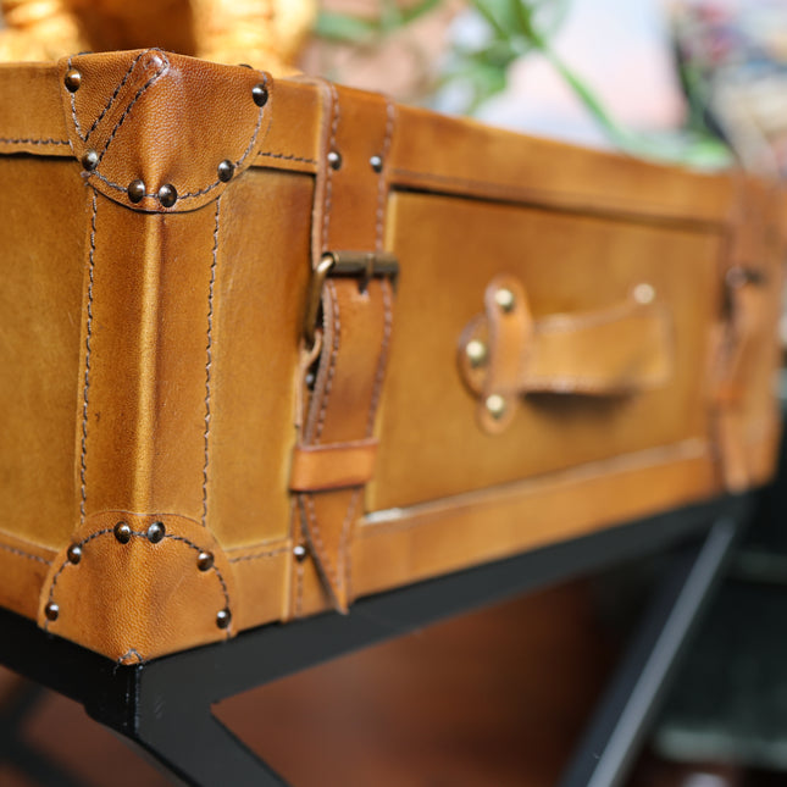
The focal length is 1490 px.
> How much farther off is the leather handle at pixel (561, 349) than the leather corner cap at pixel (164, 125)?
It's 183 millimeters farther away.
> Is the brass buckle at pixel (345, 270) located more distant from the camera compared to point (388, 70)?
no
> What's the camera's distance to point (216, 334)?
Depth: 523 millimeters.
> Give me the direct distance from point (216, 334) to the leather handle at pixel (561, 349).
Somewhere around 206 millimeters.
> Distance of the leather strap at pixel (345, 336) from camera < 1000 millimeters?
yes
